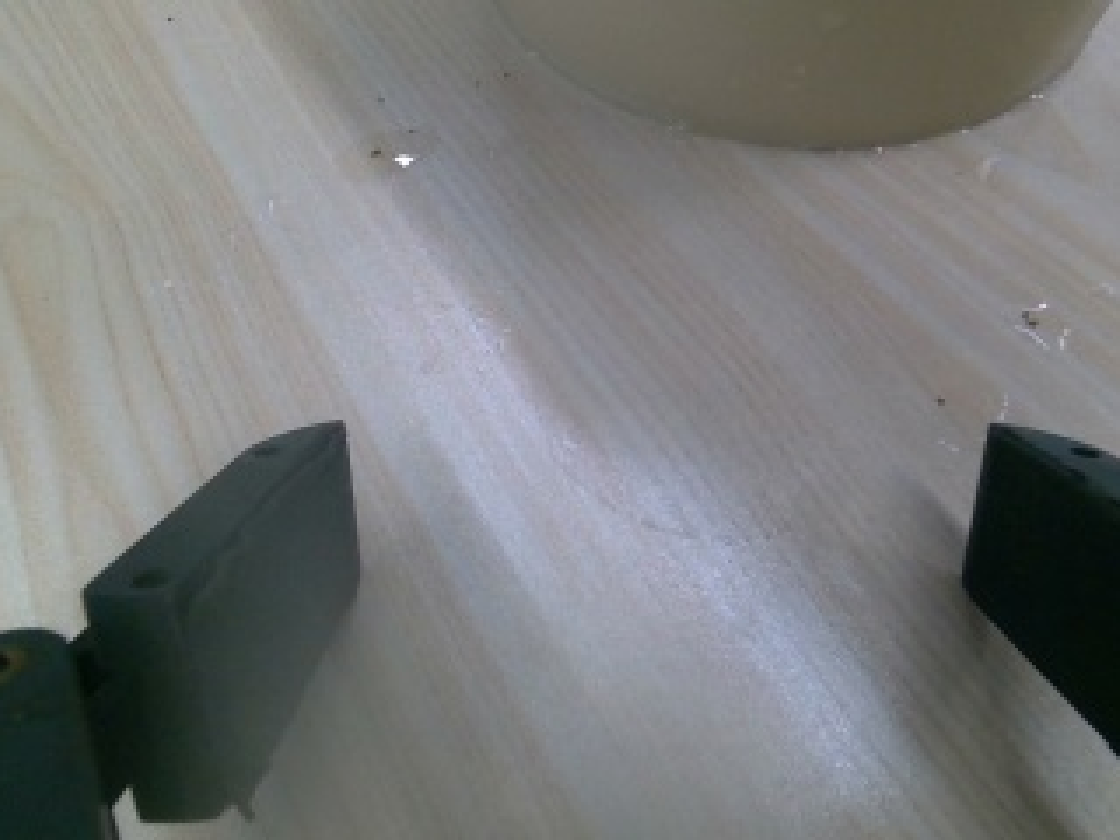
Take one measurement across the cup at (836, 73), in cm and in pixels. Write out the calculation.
Physical size ≈ 9.6 cm
Edges: (565, 73), (1062, 73)
Size in pixels = 1062 - 565 = 497 px
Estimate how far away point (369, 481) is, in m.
0.109
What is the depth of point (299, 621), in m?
0.077
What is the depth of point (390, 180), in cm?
13.7
